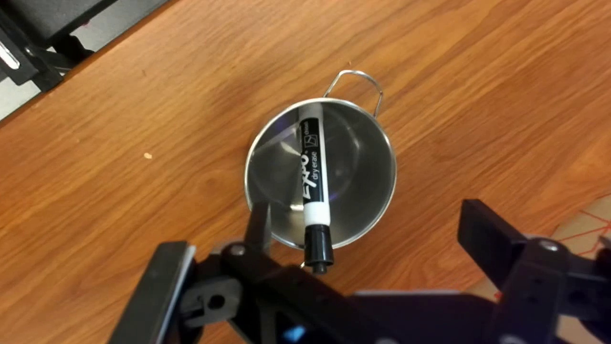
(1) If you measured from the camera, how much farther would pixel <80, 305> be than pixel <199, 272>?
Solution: Approximately 16.5 centimetres
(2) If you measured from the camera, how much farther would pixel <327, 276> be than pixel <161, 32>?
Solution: Approximately 5.9 centimetres
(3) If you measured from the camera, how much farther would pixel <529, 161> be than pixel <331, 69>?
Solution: Approximately 4.0 centimetres
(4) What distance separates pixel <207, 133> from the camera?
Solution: Approximately 26.0 centimetres
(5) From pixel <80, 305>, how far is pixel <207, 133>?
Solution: Approximately 17.0 centimetres
